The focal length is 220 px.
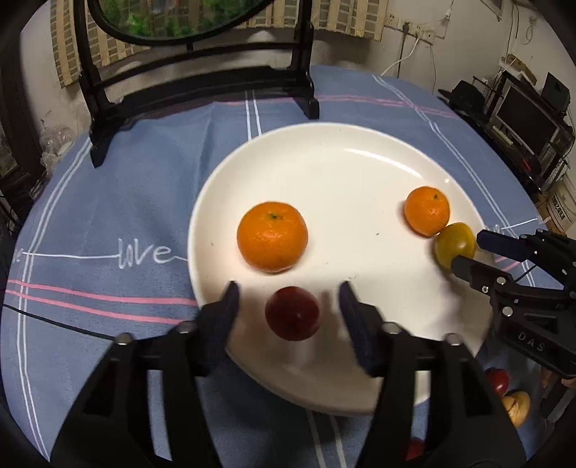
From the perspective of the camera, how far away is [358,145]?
0.710 feet

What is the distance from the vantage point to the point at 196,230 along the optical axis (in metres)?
0.135

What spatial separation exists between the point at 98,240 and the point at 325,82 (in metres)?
0.448

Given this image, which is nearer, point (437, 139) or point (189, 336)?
point (189, 336)

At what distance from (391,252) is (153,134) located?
32.5 centimetres

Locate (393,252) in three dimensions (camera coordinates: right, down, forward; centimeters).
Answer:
(8.6, 2.0, 16.6)

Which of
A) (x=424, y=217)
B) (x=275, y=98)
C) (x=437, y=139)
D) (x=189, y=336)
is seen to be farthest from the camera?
(x=275, y=98)

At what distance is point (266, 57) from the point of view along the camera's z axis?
28.79 inches

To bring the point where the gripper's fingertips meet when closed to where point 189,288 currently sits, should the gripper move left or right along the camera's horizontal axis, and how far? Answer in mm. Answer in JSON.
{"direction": "left", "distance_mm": 64}

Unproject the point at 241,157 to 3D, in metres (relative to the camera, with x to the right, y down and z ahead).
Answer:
(-0.040, -0.061, 0.180)

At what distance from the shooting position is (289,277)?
5.92 inches

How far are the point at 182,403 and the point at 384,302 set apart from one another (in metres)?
0.142

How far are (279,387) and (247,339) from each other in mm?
33

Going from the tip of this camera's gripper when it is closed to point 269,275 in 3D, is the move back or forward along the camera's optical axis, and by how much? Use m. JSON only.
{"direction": "forward", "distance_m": 0.020}

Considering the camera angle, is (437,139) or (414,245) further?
(437,139)

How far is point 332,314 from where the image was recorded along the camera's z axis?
13.7 cm

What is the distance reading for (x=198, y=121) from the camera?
0.884 feet

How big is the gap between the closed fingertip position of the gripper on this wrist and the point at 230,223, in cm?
6.6

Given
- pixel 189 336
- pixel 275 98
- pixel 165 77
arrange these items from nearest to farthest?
pixel 189 336 < pixel 275 98 < pixel 165 77

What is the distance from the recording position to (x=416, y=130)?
286 mm

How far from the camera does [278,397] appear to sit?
10.4cm

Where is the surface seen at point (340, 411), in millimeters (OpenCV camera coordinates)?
(26, 91, 80)

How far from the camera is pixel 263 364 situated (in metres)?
0.099

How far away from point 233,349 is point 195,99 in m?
0.373

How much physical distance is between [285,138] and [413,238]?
151mm

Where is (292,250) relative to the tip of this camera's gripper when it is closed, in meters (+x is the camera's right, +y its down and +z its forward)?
(0.003, -0.022, 0.001)
